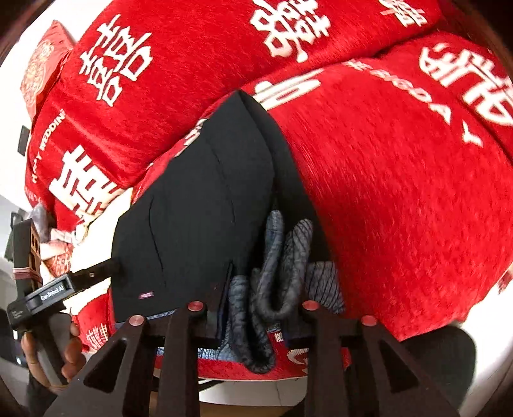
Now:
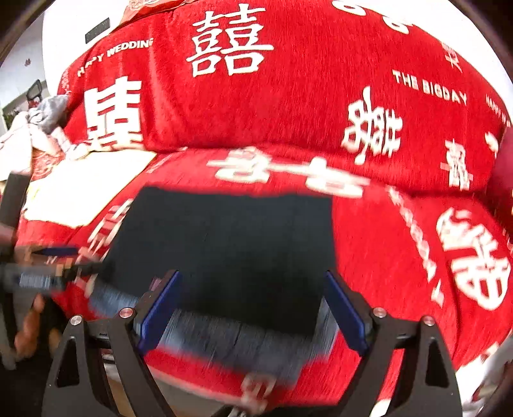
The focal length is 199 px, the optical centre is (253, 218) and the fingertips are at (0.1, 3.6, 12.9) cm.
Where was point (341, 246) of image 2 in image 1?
[320, 143]
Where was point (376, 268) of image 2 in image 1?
[376, 142]
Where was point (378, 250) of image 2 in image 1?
[368, 122]
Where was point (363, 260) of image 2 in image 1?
[354, 142]
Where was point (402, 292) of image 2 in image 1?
[425, 149]
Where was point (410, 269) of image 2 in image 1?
[419, 121]
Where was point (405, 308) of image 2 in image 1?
[441, 167]
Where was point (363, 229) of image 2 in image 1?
[336, 113]
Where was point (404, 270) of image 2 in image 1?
[413, 126]
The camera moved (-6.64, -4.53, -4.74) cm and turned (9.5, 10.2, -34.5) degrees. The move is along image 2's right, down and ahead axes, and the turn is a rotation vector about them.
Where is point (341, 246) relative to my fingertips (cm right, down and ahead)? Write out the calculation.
Same point in image 1: (320, 143)
Lens distortion: small
Without the rotation = (320, 143) rotated by (-9.5, -10.2, 34.5) degrees = (301, 216)
Shift in x = 301 - 341 = -40 px
Pixels from centre = 301 - 253 = 48 px
Depth = (focal length * move right - pixels from centre * move ahead) / shift = (199 * (-6.64) - 48 * (-4.74)) / (-40) = (-1321.36 - (-227.52)) / (-40) = -1093.84 / (-40) = 27.3 cm
Right of the camera ≈ 13.1 cm
Down from the camera ≈ 4.2 cm
Offset = (right, down, depth) - fingertips = (13.1, 4.2, 27.3) - (0.1, 3.6, 12.9) = (13.0, 0.6, 14.4) cm
If I closed now, would that point be between the fingertips? no
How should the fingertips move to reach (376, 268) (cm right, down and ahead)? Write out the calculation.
Same point in image 1: (376, 142)
Lens distortion: too large to triangulate
Depth by eye ≈ 23.7 cm
Right of the camera ≈ 17.6 cm
Down from the camera ≈ 7.2 cm
Offset = (right, down, depth) - fingertips = (17.6, 7.2, 23.7) - (0.1, 3.6, 12.9) = (17.5, 3.6, 10.8) cm
If I closed now, would that point be between the fingertips? no
